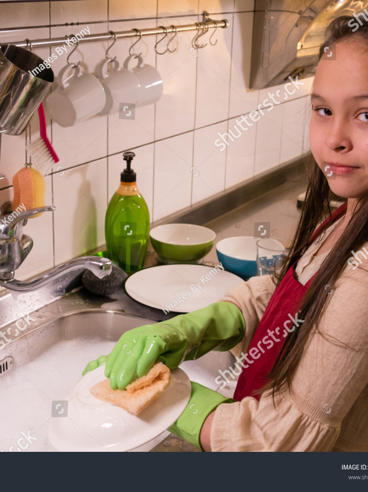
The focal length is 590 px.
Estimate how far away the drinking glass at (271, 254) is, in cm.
137.8
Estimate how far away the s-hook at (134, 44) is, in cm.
135.7
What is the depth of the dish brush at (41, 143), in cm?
121.9
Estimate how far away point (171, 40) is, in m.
1.520
